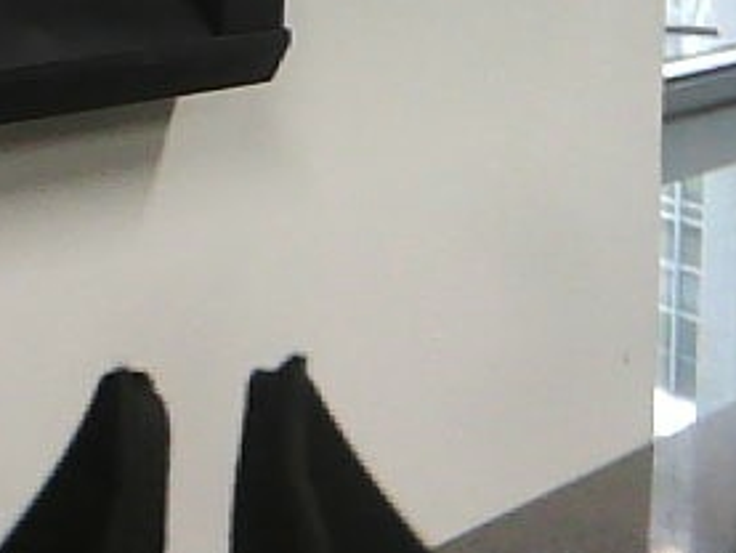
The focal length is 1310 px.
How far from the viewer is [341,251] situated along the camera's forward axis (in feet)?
2.224

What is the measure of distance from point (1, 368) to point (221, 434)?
135 mm

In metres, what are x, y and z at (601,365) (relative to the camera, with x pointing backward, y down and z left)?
(-0.862, 0.053, -0.144)

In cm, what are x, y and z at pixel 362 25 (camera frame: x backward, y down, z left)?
(-64.7, -12.4, 0.2)

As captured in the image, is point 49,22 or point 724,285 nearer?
point 49,22

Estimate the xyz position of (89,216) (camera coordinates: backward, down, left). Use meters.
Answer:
(-0.565, -0.025, 0.121)

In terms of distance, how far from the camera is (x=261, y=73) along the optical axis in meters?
0.528

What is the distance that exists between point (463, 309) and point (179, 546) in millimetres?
210

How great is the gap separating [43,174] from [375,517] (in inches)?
18.84

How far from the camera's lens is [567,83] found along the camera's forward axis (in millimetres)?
770

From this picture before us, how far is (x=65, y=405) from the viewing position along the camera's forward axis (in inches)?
22.90

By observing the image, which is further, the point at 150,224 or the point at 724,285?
the point at 724,285

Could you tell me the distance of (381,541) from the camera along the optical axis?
0.085 metres

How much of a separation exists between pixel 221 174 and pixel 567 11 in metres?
0.254

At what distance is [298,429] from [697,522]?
76.1 cm

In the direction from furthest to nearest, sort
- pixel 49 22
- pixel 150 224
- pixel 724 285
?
1. pixel 724 285
2. pixel 150 224
3. pixel 49 22

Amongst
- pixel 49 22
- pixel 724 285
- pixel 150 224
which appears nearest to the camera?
pixel 49 22

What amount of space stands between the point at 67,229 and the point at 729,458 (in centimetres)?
50.6

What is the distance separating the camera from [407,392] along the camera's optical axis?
2.429 feet

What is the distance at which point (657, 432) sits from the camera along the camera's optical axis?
3.022ft

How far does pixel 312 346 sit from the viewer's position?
0.681 meters

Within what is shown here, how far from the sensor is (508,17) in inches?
28.33
